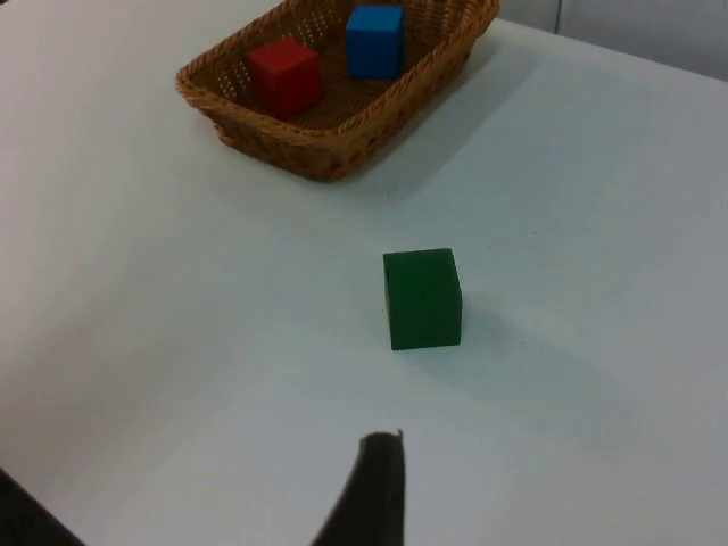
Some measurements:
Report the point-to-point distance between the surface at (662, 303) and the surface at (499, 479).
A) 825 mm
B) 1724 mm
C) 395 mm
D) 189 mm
D
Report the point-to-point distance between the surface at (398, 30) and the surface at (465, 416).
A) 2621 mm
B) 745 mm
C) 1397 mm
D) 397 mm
D
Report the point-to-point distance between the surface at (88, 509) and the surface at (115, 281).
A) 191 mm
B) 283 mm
A
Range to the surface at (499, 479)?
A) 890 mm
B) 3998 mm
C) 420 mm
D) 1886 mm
C
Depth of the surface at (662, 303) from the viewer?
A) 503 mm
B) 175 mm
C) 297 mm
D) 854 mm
A
